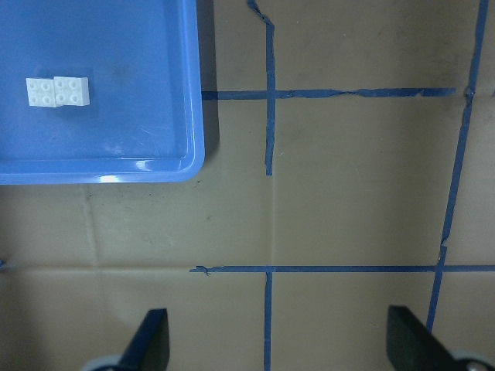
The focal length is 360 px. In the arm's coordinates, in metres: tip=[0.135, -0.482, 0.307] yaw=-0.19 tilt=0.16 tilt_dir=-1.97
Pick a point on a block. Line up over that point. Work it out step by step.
Block: at (71, 89)
Where the gripper would land: (266, 170)
Gap right in the picture: about -0.227 m
Gap up in the picture: about 0.106 m
Picture right, in the arm's axes = (cos(yaw), sin(yaw)) = (cos(-0.19), sin(-0.19)) = (0.982, -0.189)
Picture up, in the arm's axes = (-sin(yaw), cos(yaw)) = (0.189, 0.982)
Move = gap right * picture right + gap up * picture up = -0.227 * (0.982, -0.189) + 0.106 * (0.189, 0.982) = (-0.203, 0.147) m
Target = tip + move = (0.135, -0.482) + (-0.203, 0.147) = (-0.068, -0.335) m
Length of the move = sqrt((-0.203)^2 + 0.147^2) = 0.251 m
Lined up to begin with (within 0.02 m)? 0.251 >= 0.02, so no
